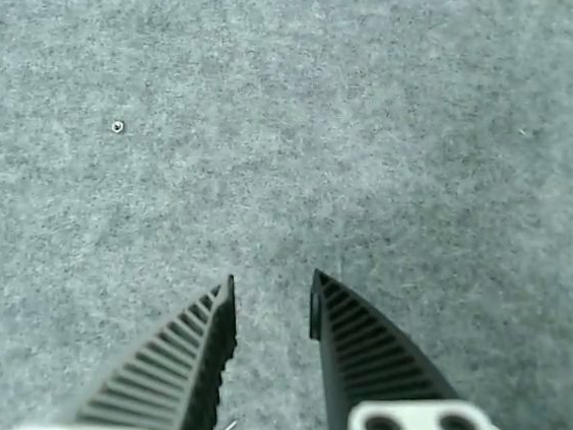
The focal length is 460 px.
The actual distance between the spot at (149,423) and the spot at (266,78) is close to 13.5 centimeters.
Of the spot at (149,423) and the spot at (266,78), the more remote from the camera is the spot at (266,78).
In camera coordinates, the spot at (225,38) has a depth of 18.2 centimeters.
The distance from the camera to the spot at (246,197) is 17.4 centimeters.
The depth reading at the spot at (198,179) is 17.6 centimeters.
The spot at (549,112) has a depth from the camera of 17.1 centimeters.
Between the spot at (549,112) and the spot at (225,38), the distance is 12.6 centimeters.
